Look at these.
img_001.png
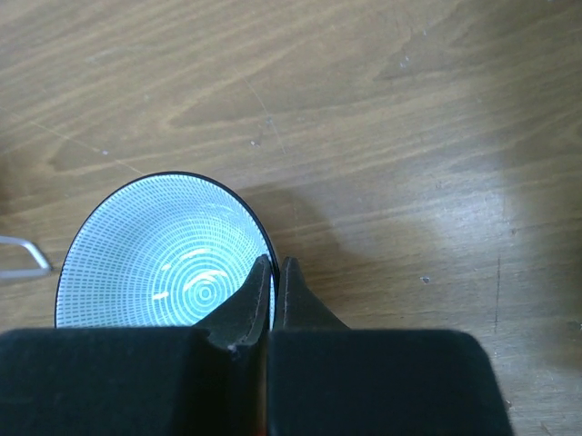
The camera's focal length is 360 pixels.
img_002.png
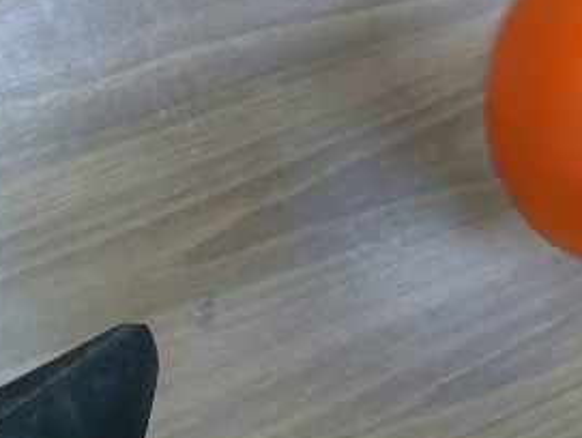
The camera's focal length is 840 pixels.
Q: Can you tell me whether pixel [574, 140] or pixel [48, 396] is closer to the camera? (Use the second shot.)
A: Pixel [48, 396] is in front.
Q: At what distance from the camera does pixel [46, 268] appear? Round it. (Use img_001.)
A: 26 cm.
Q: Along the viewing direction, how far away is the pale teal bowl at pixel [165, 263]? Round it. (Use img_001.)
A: About 19 cm.
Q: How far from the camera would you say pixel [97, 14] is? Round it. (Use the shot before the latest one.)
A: 26 cm from the camera.
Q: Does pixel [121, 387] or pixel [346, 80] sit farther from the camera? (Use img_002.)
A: I'd go with pixel [346, 80].
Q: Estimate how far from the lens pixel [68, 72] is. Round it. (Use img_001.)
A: About 26 cm from the camera.
